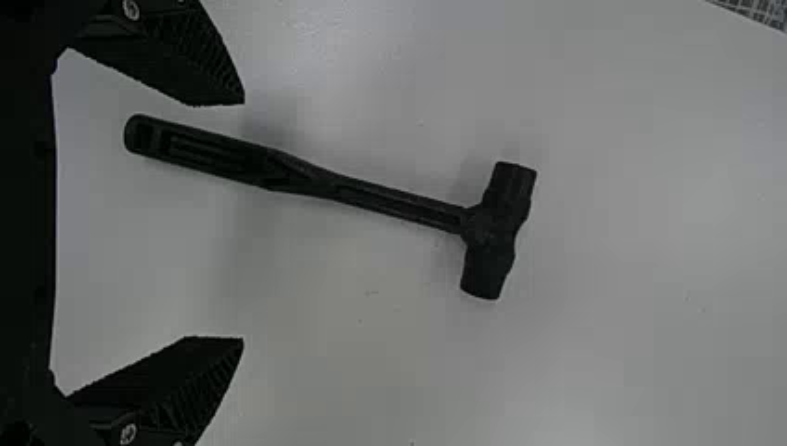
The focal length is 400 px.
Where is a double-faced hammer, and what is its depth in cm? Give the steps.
Pixel: (399, 203)
Edge pixels: (136, 115), (515, 236)
Apparent size = √((515 - 136)² + (236 - 115)²) = 398 px
Actual size ≈ 19.9 cm
Depth = focal length · actual size / apparent size = 400 · 19.9 / 398 = 20.0 cm
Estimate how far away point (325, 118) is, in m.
0.214
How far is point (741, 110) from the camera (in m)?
0.216
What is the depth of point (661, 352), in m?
0.236
